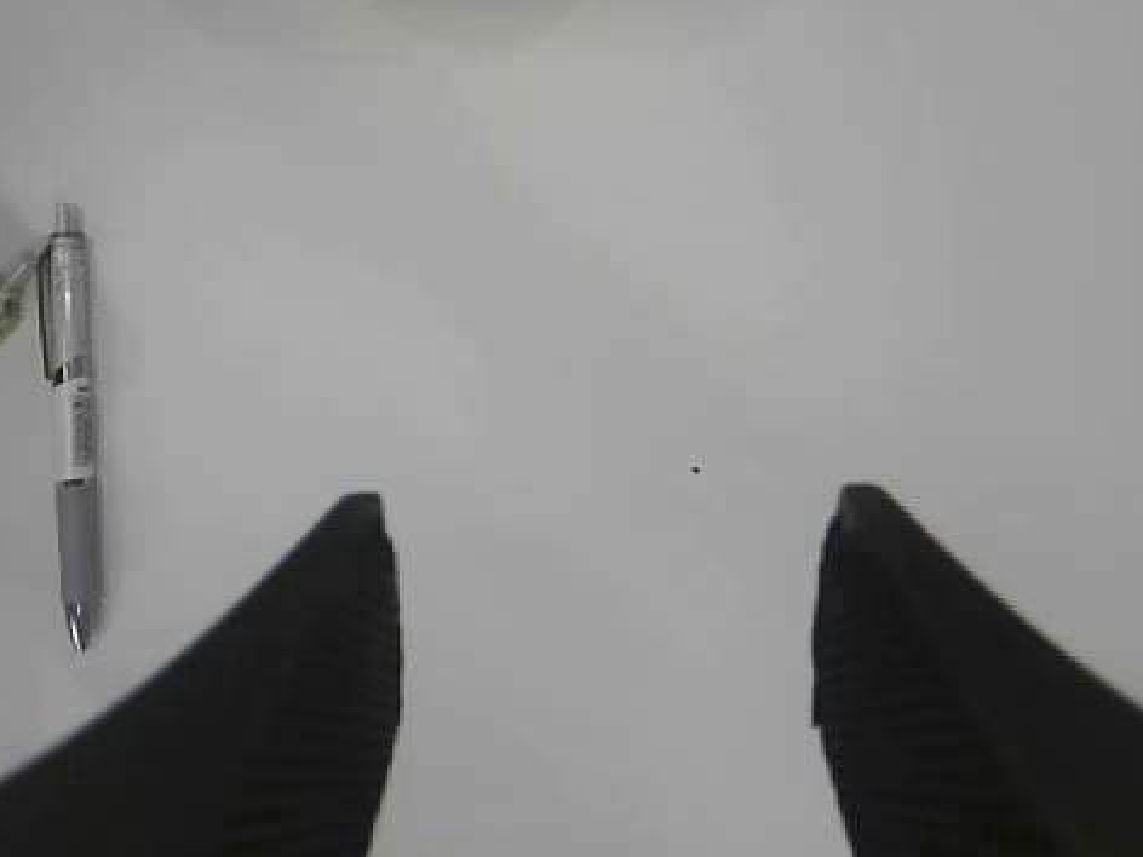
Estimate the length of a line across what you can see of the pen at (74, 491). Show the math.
Actual size ≈ 15.2 cm
Opposite edges: (61, 207), (82, 652)
Size in the image = sqrt((82 - 61)^2 + (652 - 207)^2) = 445 px
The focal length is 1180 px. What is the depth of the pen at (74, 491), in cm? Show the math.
Distance from the camera = focal length * actual size / size in the image = 1180 * 15.2 / 445 = 40.3 cm
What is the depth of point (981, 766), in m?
0.074
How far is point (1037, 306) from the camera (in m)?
0.420
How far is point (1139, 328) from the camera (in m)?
0.419
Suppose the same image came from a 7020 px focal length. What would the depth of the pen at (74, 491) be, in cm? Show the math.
Distance from the camera = focal length * actual size / size in the image = 7020 * 15.2 / 445 = 239.8 cm
